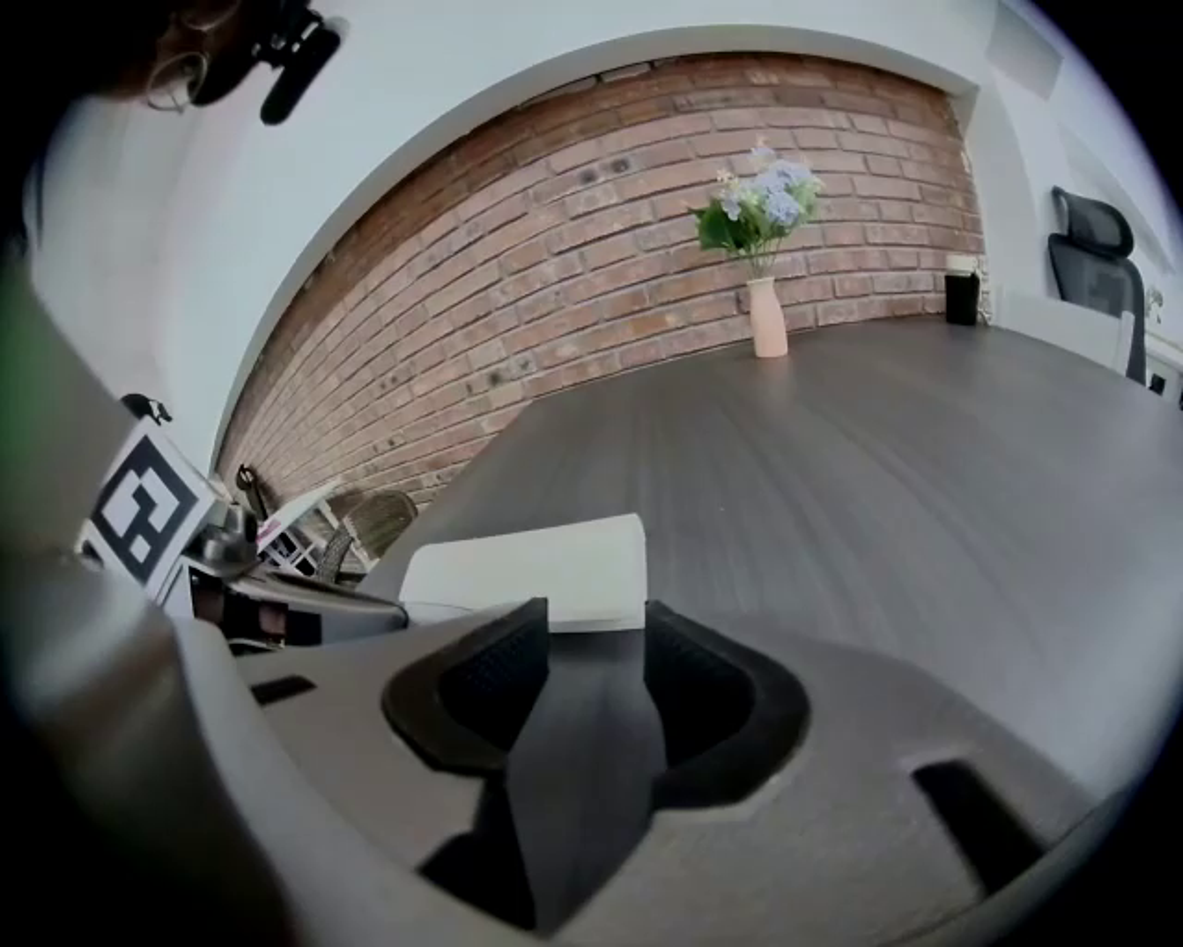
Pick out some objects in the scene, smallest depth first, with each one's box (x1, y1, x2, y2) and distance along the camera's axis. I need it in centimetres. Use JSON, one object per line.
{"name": "pink vase", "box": [749, 277, 787, 359], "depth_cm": 38.9}
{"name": "wicker chair", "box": [316, 490, 418, 583], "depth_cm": 77.0}

